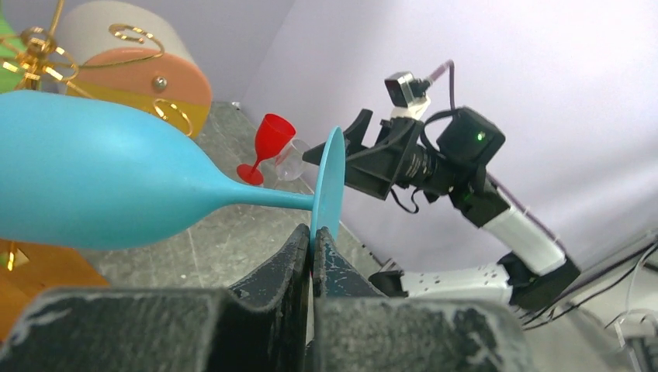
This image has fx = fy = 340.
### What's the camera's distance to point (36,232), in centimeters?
Depth: 14 cm.

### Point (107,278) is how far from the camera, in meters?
Around 0.49 m.

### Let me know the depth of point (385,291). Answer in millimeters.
Somewhere near 620 mm.

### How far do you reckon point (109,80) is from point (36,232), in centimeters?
Around 47 cm.

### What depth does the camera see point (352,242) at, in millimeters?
I'd say 925 mm.

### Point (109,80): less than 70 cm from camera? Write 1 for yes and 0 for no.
1

